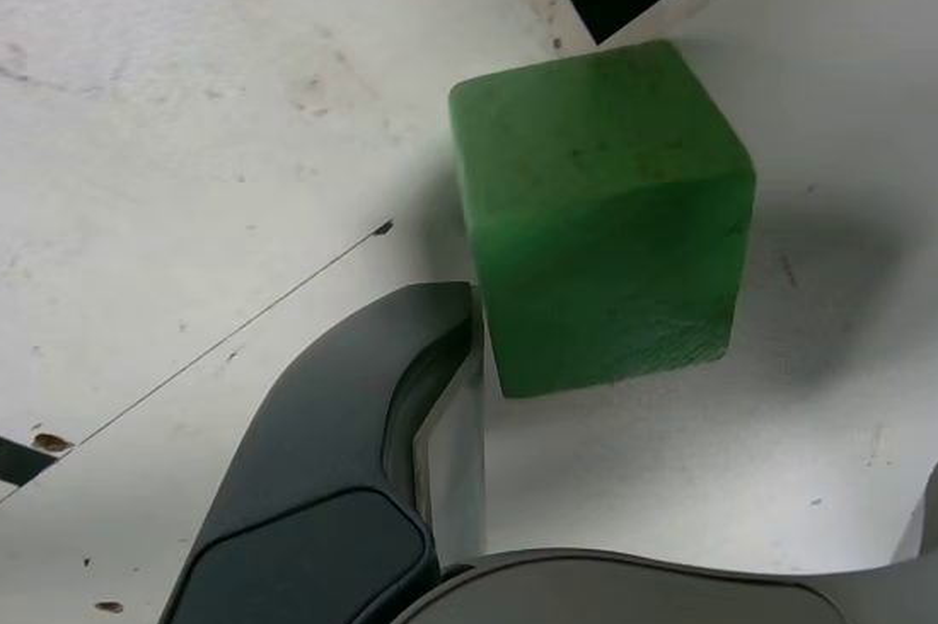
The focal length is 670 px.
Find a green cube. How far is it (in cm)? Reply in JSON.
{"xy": [609, 178], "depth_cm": 9.1}
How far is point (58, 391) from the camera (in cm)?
16.0
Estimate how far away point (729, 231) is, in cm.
9.3
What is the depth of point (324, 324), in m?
0.153
